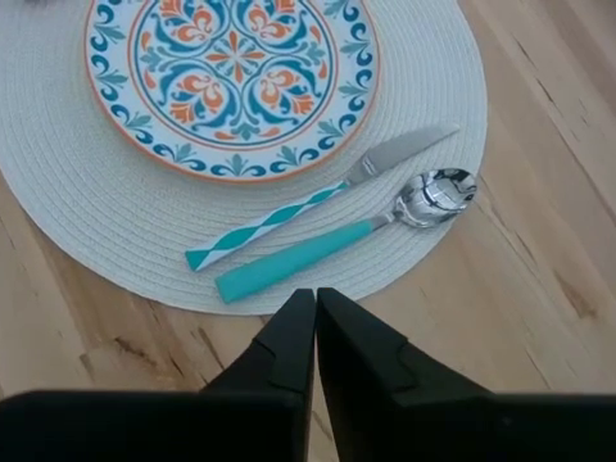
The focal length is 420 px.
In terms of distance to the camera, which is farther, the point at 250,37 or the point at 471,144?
the point at 471,144

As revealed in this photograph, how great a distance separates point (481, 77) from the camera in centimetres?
34.6

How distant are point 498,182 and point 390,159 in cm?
8.9

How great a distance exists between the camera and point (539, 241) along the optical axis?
12.74 inches

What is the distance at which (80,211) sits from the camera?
25.2 cm

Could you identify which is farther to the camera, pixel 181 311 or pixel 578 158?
pixel 578 158

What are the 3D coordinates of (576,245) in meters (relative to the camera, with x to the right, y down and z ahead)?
(0.203, 0.011, 0.330)

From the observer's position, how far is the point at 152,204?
10.33 inches

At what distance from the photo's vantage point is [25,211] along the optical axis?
0.808 feet

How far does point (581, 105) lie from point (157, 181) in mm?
350

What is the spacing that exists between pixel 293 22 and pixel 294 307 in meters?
0.28

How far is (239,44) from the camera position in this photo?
29.9 cm

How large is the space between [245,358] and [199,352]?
0.20 meters

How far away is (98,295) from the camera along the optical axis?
24.5 cm

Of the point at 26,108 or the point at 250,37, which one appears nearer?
the point at 26,108

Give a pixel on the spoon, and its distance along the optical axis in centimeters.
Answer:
[342,241], 27.7 centimeters

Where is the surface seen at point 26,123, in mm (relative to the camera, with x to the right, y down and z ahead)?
(-187, -71, 257)

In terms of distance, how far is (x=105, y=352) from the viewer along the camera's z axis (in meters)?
0.24
